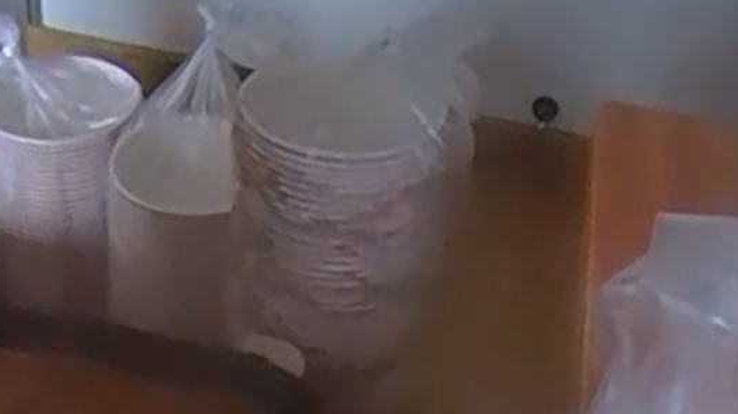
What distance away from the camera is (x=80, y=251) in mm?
1125

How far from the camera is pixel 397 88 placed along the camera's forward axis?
0.838 metres

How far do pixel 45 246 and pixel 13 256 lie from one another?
0.134 ft

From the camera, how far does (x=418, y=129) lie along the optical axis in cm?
80.5

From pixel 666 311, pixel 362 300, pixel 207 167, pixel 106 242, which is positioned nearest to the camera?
pixel 666 311

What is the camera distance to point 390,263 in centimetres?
83.2

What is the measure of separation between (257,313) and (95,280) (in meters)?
0.316

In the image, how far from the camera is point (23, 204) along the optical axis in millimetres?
1101

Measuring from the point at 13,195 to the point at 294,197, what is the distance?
409 millimetres

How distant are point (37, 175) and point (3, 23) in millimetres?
165

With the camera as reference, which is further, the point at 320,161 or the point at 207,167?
the point at 207,167

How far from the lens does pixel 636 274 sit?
0.870ft

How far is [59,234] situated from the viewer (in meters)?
1.111

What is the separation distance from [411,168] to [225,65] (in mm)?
310

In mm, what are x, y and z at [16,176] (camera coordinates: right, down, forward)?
(-358, -30, 1085)

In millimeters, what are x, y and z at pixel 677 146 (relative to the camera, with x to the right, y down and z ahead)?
(153, -30, 533)

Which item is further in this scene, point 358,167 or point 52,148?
point 52,148

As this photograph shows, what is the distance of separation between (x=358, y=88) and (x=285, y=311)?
18.7 cm

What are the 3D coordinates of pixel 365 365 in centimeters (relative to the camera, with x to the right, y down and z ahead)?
(-0.3, 13.1, 89.4)

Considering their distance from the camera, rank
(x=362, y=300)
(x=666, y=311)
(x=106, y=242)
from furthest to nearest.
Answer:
(x=106, y=242), (x=362, y=300), (x=666, y=311)

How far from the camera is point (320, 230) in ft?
2.668

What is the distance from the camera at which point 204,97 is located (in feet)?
3.386

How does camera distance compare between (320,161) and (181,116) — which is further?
(181,116)
